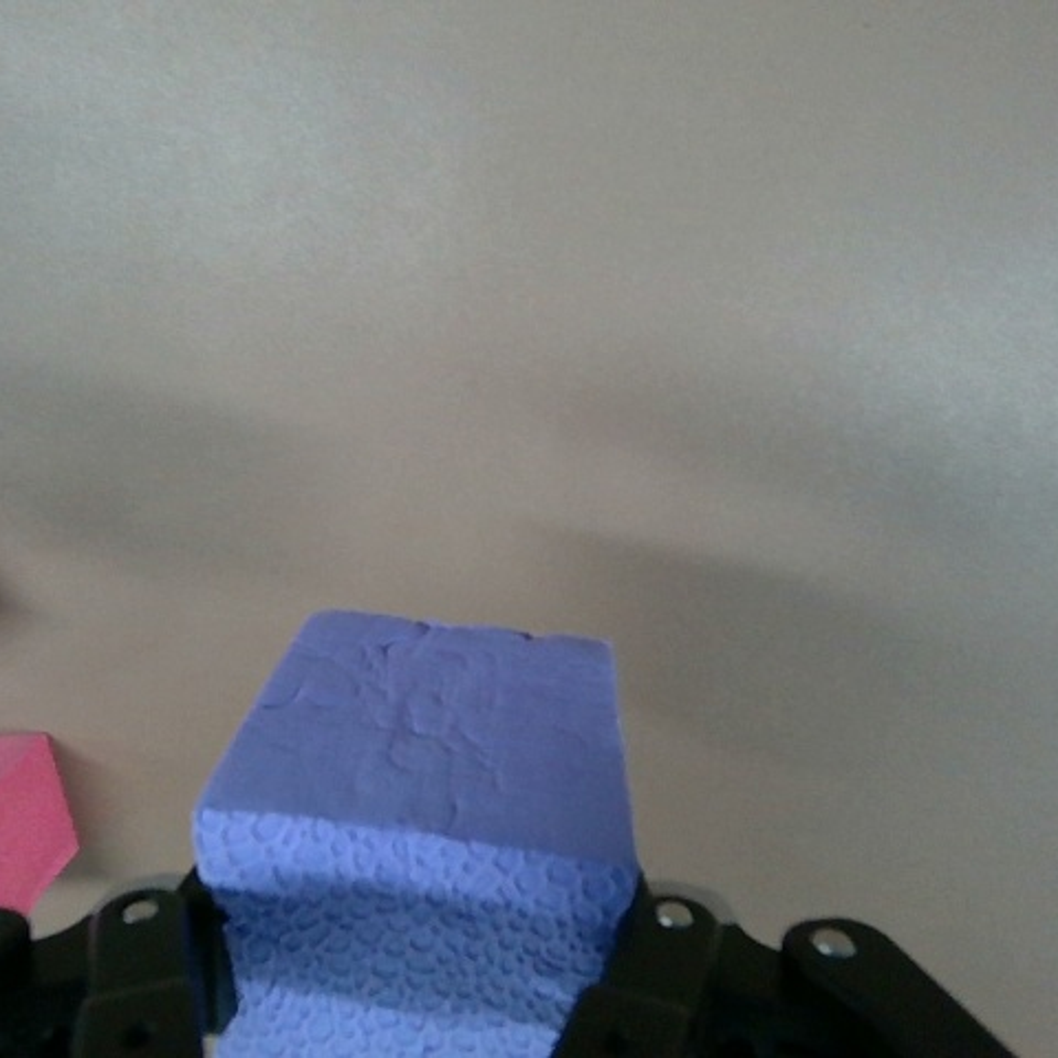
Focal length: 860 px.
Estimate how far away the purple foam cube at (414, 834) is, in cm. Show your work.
Real size ≈ 6.1 cm
Edge pixels: (195, 834), (631, 834)
Apparent size = 631 - 195 = 436 px
Distance from the camera = focal length * real size / apparent size = 860 * 6.1 / 436 = 12.0 cm
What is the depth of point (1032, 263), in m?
0.294
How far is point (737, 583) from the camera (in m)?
0.332
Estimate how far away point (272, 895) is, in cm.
12.0
